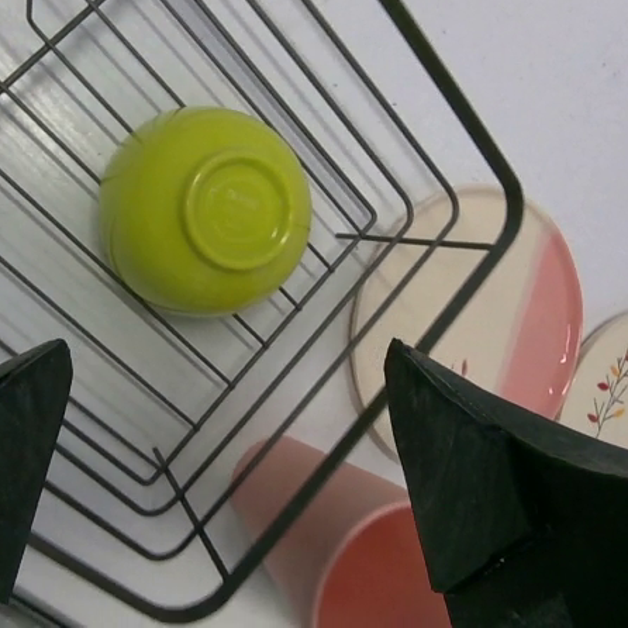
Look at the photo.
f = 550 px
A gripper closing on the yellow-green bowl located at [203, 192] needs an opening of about 101 millimeters.
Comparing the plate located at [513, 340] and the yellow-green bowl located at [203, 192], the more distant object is the plate.
